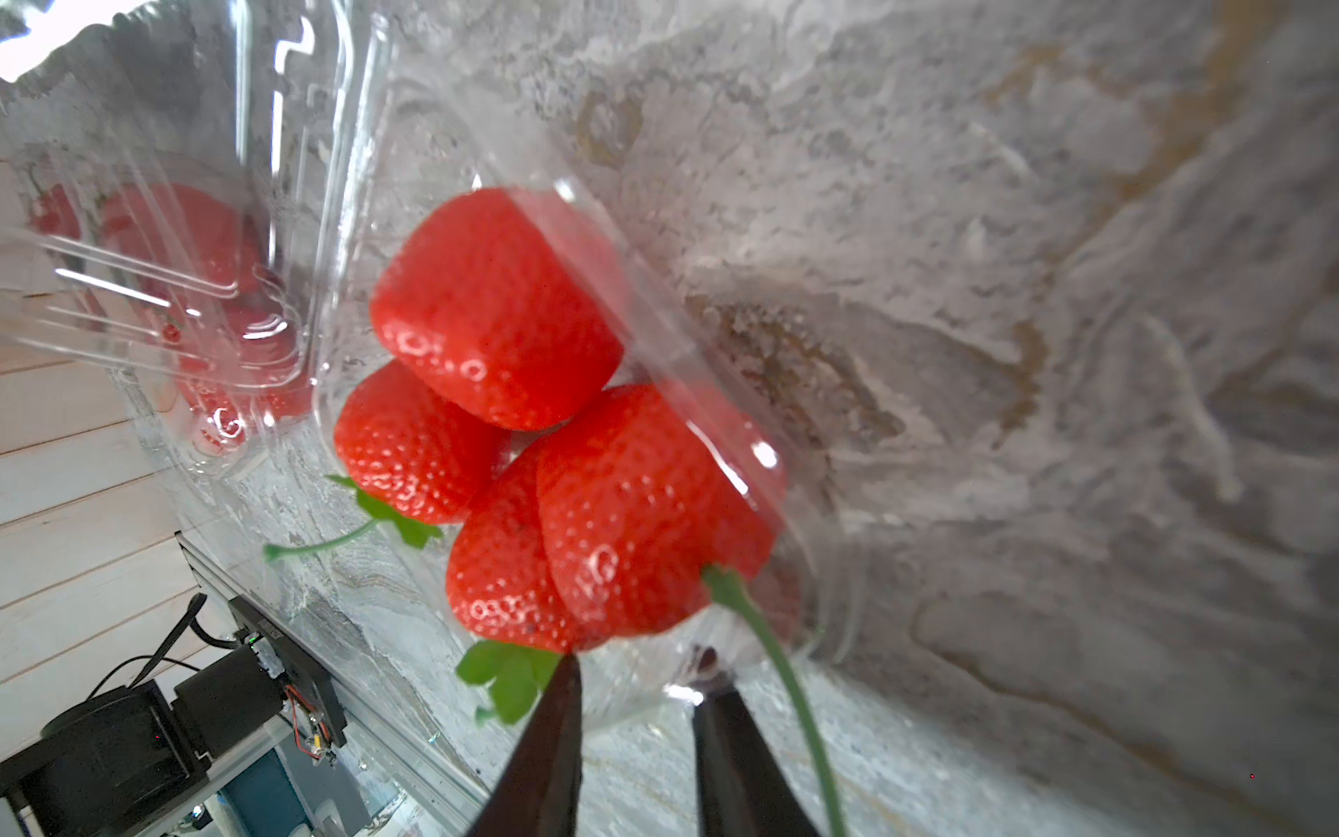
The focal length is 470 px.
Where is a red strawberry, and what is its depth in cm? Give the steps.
Location: (420, 455)
Edges: (346, 403), (479, 490)
Size in the image = √((479 - 346)² + (490 - 403)²) = 159 px
Physical size ≈ 3.3 cm
Distance from the camera = focal length × physical size / size in the image = 470 × 3.3 / 159 = 9.8 cm
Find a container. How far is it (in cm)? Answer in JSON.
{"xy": [443, 144], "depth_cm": 11.1}
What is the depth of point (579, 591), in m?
0.079
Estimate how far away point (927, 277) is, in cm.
6.6
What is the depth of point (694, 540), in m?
0.078
